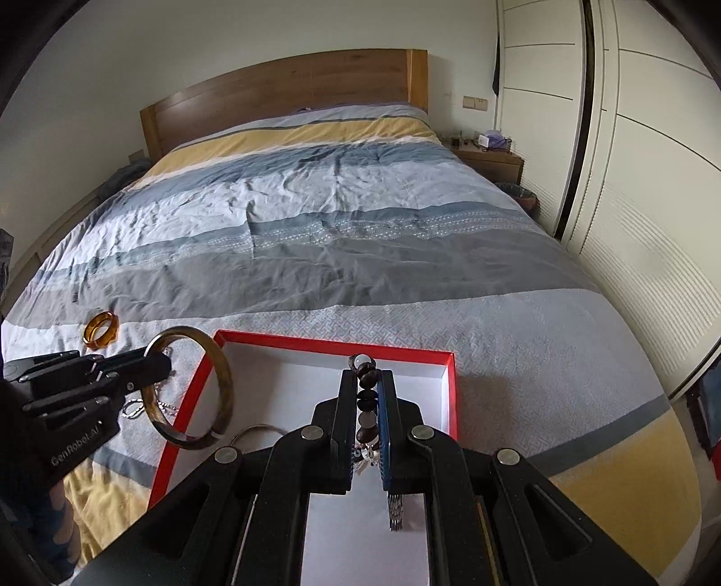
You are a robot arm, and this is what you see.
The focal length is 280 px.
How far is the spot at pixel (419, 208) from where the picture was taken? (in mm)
483 millimeters.
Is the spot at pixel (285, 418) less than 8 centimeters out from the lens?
No.
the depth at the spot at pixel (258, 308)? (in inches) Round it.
12 inches.
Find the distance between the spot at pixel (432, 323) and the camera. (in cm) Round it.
27 centimeters.
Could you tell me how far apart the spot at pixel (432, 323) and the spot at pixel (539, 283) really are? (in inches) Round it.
7 inches.
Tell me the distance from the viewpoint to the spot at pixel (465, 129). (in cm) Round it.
146 centimeters.
